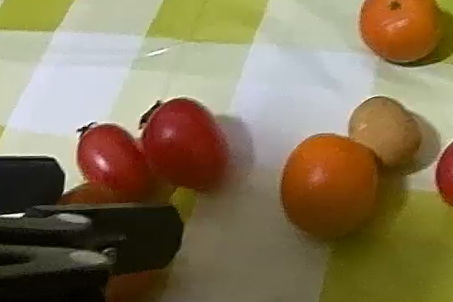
[request] Viewed from the camera, which direction does the red fruit located at 108,154 move if it trades places with the orange located at 329,177: left or right?
(A) right
(B) left
[reply] A
[request] On a slide of this picture viewed from its printed side, which way from the red fruit located at 108,154 is the orange located at 329,177, right or left?
(A) right
(B) left
[reply] A
